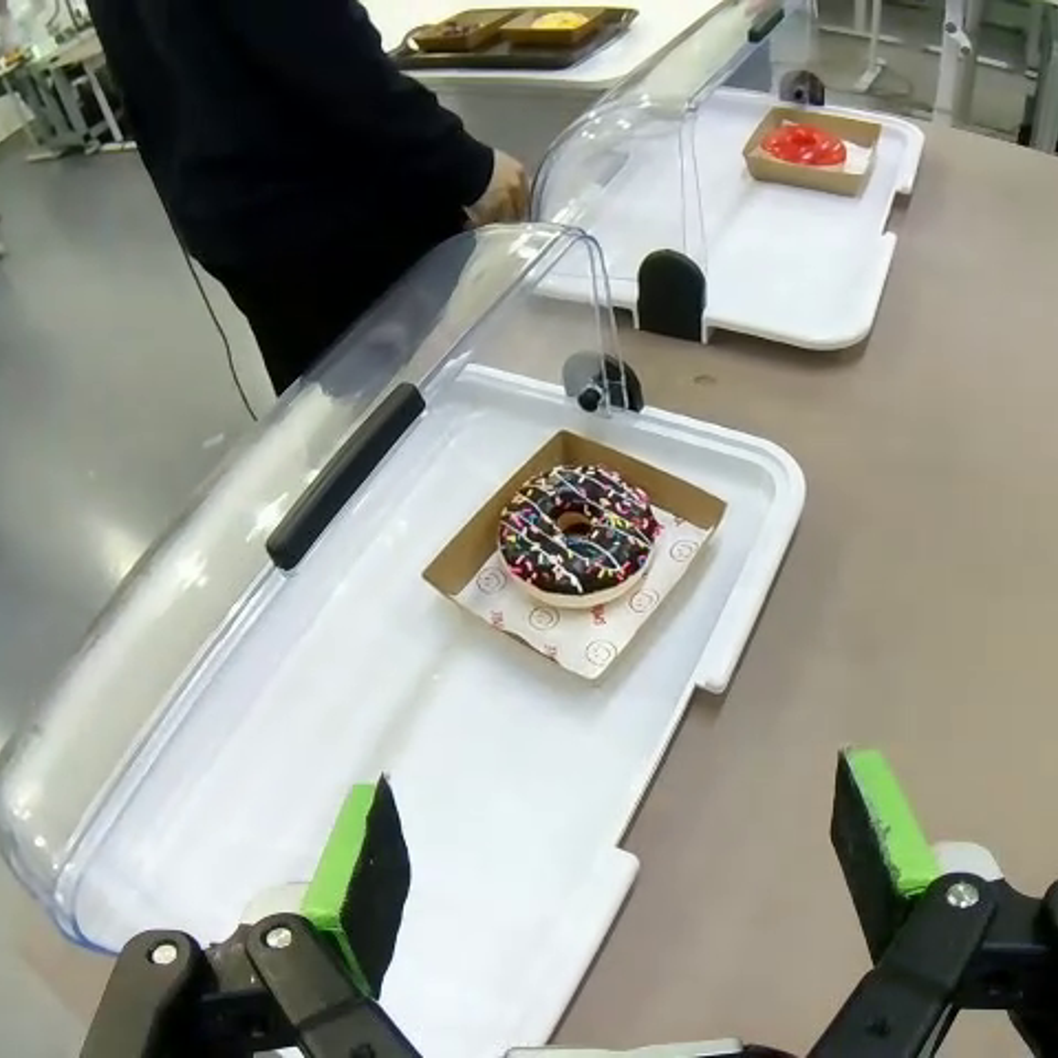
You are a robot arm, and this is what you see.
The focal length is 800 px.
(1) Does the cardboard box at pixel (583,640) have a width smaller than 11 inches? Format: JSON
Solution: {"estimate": true}
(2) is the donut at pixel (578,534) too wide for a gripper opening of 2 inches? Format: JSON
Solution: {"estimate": true}
